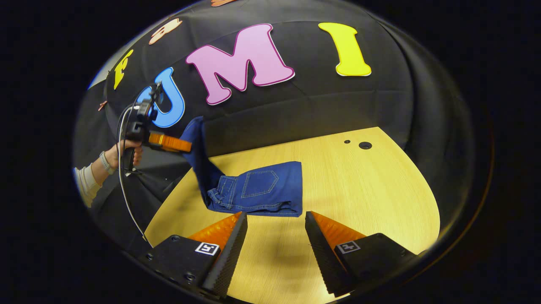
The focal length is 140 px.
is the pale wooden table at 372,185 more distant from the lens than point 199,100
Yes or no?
no

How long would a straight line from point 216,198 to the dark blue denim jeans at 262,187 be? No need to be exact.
15 cm

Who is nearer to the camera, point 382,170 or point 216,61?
point 382,170

